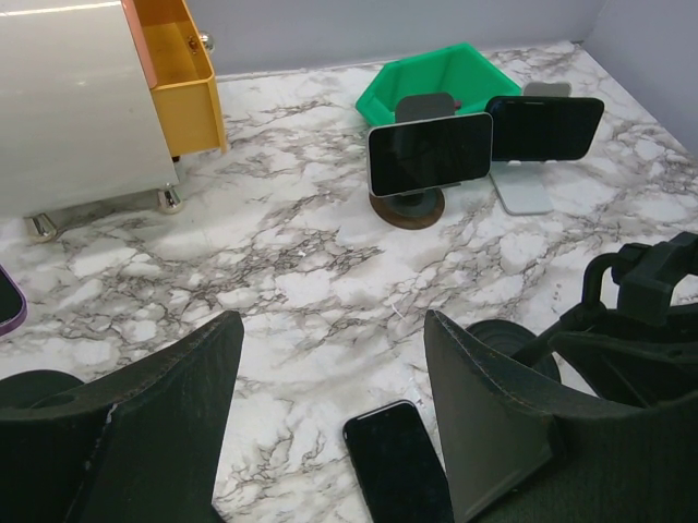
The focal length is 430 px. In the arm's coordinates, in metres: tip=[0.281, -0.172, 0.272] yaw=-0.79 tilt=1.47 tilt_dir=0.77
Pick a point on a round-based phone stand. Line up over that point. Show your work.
Round-based phone stand: at (418, 211)
Where the gripper would land: (301, 458)
Offset right in the image ≈ 0.120 m
Offset up in the image ≈ 0.274 m
Image right, in the arm's axes = (cos(yaw), sin(yaw)) = (cos(-0.79), sin(-0.79)) = (0.704, -0.710)
Image up, in the arm's axes = (-sin(yaw), cos(yaw)) = (0.710, 0.704)
Move = offset right × image right + offset up × image up = 0.120 × (0.704, -0.710) + 0.274 × (0.710, 0.704) = (0.279, 0.108) m
Target = tip + move = (0.281, -0.172) + (0.279, 0.108) = (0.560, -0.064) m
Distance to move = √(0.279² + 0.108²) = 0.299 m
Already lined up (within 0.02 m)? 0.299 ≥ 0.02, so no
